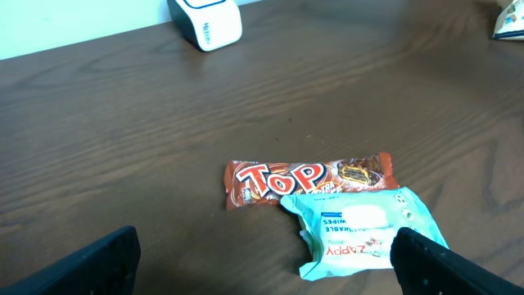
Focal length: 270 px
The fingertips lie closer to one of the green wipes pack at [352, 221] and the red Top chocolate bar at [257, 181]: the green wipes pack.
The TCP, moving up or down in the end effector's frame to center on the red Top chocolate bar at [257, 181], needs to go 2.8 in down.
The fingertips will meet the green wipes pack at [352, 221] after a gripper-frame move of 2.8 in to the right, 2.9 in down and 3.6 in forward.
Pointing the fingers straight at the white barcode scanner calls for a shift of 3.5 in to the left and 2.8 in up.
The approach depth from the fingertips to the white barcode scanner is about 15.2 in.
